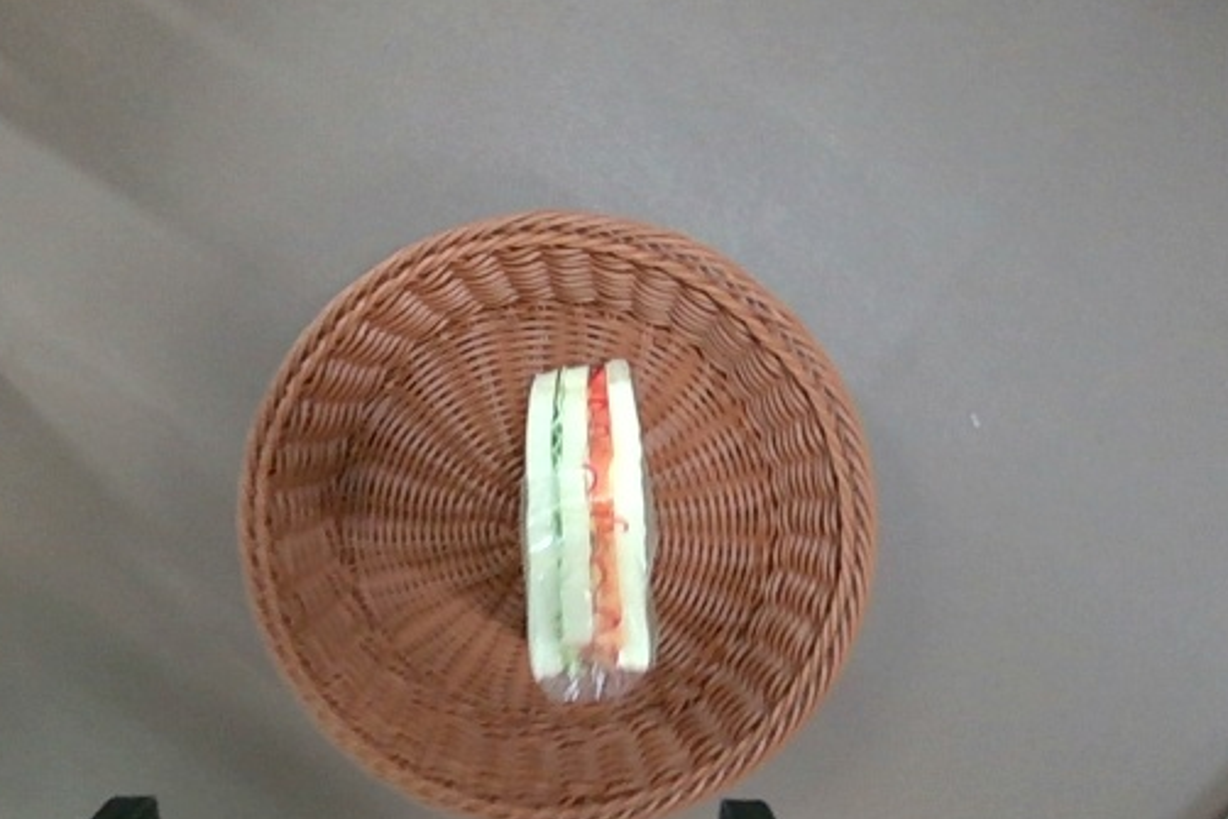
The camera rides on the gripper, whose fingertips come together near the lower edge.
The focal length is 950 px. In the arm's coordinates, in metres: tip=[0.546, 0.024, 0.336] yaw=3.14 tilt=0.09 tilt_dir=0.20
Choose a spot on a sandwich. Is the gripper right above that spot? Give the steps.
Sandwich: at (588, 529)
Where the gripper would land: (534, 530)
Offset right in the picture ≈ 0.022 m
Offset up in the picture ≈ 0.001 m
Picture right, in the arm's axes = (cos(yaw), sin(yaw)) = (cos(3.14), sin(3.14)) = (-1.000, 0.002)
Picture up, in the arm's axes = (-sin(yaw), cos(yaw)) = (-0.002, -1.000)
Move = offset right · picture right + offset up · picture up = 0.022 · (-1.000, 0.002) + 0.001 · (-0.002, -1.000) = (-0.022, -0.001) m
Goal = tip + move = (0.546, 0.024) + (-0.022, -0.001) = (0.524, 0.023) m
Length of the move = √((-0.022)² + (-0.001)²) = 0.022 m
Lined up (within 0.02 m)? 0.022 ≥ 0.02, so no
